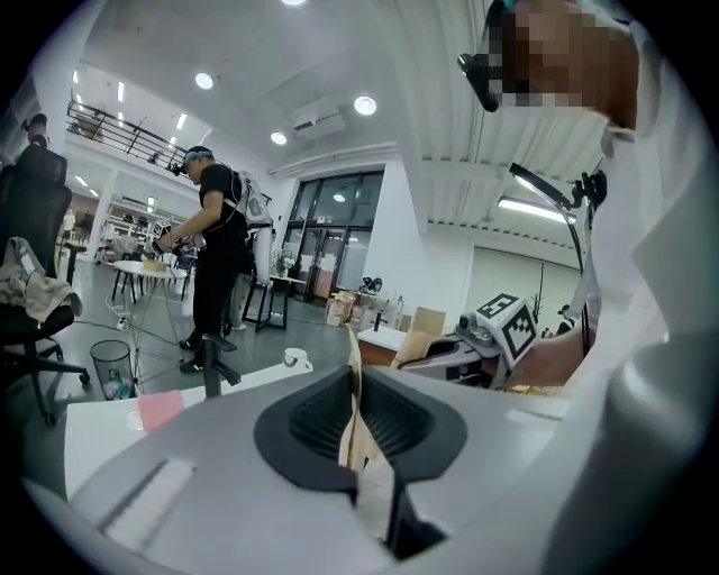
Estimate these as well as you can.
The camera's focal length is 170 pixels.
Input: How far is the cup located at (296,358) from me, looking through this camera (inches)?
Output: Around 19.3 in
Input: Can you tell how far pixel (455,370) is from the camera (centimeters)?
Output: Around 18.3 cm
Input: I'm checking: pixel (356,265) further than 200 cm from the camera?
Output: Yes
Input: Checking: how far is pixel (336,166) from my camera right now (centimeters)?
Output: Around 490.4 cm
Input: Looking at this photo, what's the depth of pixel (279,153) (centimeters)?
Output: Around 515.2 cm
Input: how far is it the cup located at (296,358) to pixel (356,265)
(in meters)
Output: Around 4.359 m
